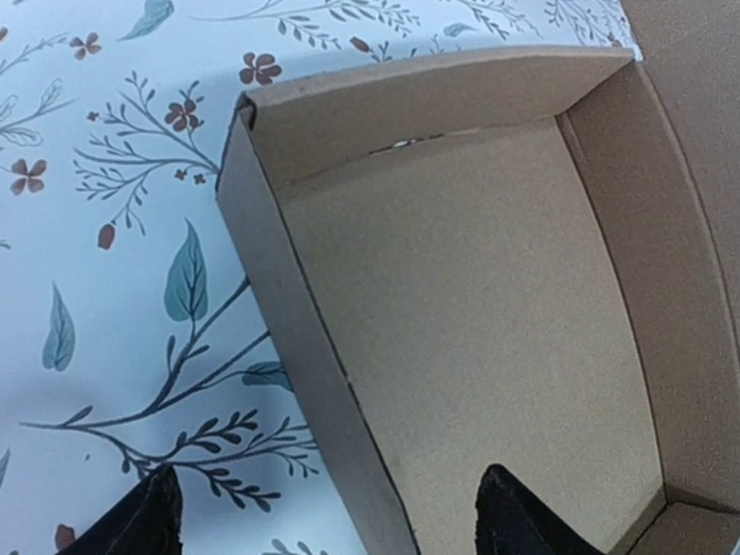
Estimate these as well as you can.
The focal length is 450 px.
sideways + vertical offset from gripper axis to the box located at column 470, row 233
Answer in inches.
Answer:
right: 2.2 inches, up: 0.9 inches
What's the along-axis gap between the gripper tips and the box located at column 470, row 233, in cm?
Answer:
10.4 centimetres
